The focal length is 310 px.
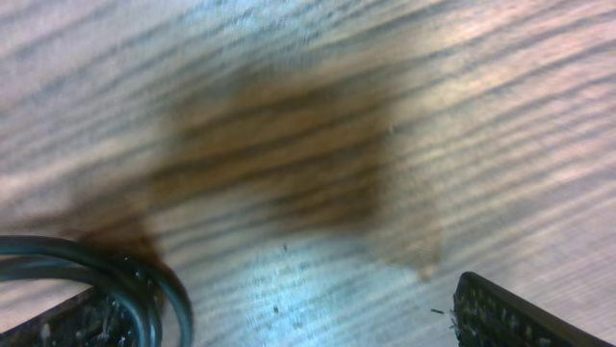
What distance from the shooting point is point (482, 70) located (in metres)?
0.087

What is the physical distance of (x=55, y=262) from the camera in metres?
0.090

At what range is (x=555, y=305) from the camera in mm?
114

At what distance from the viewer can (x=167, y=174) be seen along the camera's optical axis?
8.8 centimetres

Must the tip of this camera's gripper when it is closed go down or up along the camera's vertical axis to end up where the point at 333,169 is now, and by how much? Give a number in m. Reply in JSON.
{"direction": "up", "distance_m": 0.036}

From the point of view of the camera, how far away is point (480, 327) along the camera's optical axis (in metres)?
0.082

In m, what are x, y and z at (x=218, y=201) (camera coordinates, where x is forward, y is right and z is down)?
(0.092, -0.025, 0.009)

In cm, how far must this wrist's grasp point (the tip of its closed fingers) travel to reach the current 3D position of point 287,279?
0.8

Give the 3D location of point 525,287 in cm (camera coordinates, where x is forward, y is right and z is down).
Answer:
(11.0, 7.8, 4.1)

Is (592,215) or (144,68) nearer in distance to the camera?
(144,68)

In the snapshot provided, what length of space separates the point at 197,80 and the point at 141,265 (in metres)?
0.058

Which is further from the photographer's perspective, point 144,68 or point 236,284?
point 236,284

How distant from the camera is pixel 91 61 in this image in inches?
3.08

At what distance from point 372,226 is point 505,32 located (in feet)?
0.218

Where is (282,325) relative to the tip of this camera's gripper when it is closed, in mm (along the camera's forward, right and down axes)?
(11, -8, 17)

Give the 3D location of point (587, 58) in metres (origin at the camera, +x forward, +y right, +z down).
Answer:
(0.089, 0.081, -0.033)

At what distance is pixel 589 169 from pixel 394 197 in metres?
0.064

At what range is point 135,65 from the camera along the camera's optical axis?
0.260 ft

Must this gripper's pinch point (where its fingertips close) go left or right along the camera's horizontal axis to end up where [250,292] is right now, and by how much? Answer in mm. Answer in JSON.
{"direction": "left", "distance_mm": 18}

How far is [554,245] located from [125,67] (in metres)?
0.144

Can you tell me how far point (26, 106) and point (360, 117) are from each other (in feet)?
0.288

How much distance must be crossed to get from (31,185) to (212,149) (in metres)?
0.051

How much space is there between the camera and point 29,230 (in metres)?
0.089

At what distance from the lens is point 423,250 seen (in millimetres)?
102

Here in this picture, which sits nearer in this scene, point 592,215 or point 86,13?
point 86,13
